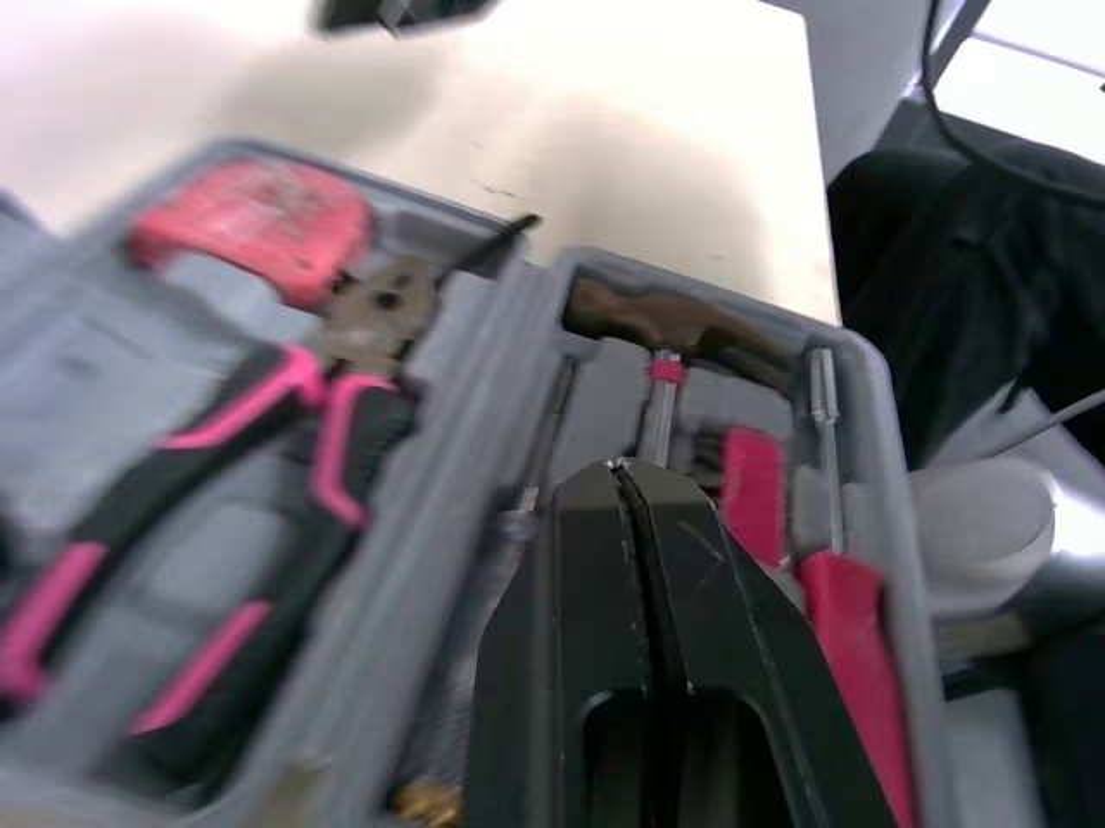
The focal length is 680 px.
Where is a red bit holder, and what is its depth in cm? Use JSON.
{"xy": [285, 223], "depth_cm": 20.3}
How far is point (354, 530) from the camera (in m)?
0.142
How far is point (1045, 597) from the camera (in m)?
0.295
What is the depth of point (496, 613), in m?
0.066
